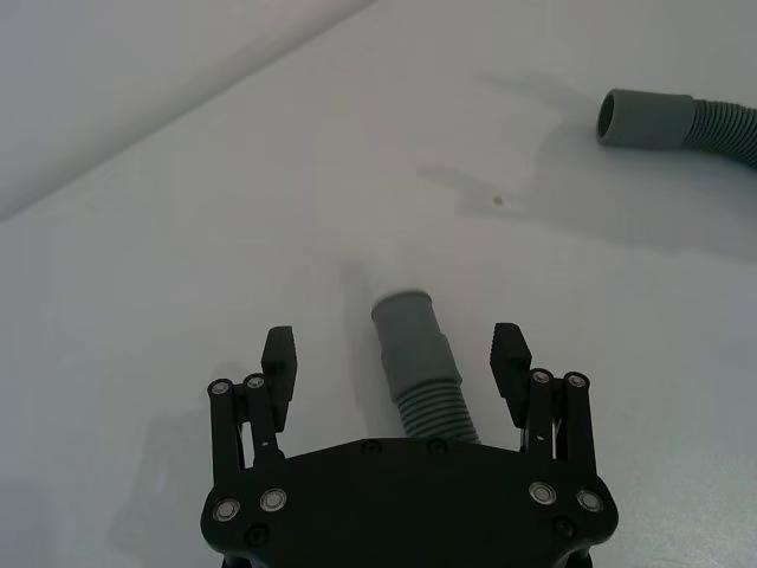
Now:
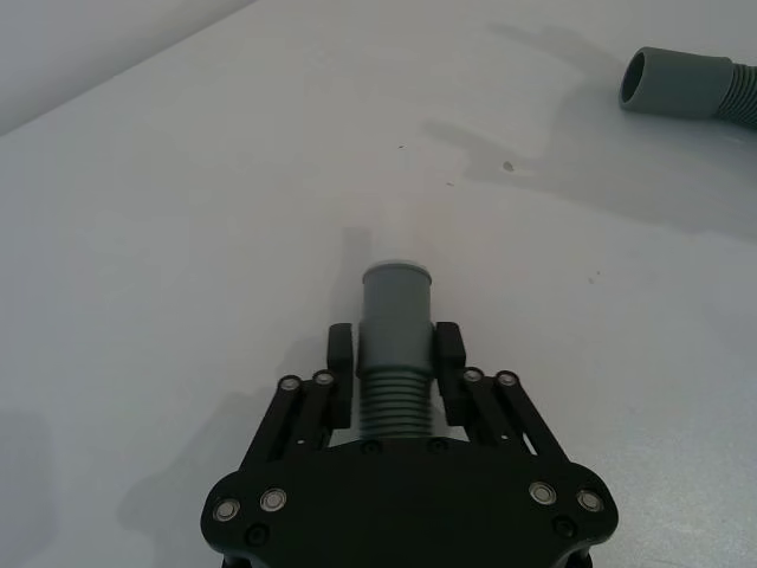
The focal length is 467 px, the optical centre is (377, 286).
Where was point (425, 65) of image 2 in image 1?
[416, 116]
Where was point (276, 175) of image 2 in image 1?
[285, 223]
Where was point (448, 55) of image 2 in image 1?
[437, 105]
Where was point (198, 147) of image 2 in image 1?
[214, 202]
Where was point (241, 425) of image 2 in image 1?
hidden
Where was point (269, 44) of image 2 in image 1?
[274, 107]
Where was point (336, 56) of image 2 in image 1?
[335, 113]
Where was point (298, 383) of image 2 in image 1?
moved
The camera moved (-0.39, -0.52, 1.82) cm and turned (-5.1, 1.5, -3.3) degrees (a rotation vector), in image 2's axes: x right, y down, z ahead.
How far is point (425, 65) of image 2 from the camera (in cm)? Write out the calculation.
Same point in image 1: (416, 116)
Lens distortion: small
Corrected for the turn = (416, 116) rotated by (5.1, -1.5, 3.3) degrees = (416, 70)
Parallax in x = 416 − 425 = -9 px, too small to triangulate
Depth by eye ≈ 28.2 cm
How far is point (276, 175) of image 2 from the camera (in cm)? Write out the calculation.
Same point in image 1: (285, 223)
Lens distortion: small
Corrected for the turn = (285, 223) rotated by (5.1, -1.5, 3.3) degrees = (276, 174)
Parallax in y = 174 − 175 = -1 px, too small to triangulate
Depth by eye ≈ 23.7 cm
